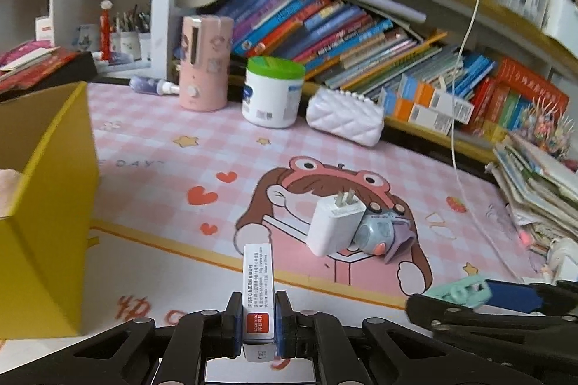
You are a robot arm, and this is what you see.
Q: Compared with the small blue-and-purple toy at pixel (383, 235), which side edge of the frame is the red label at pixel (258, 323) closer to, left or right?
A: Left.
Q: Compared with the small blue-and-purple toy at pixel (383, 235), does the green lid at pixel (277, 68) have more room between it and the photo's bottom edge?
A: Yes.
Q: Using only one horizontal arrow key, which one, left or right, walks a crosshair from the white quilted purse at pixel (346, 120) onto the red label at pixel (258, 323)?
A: Left.
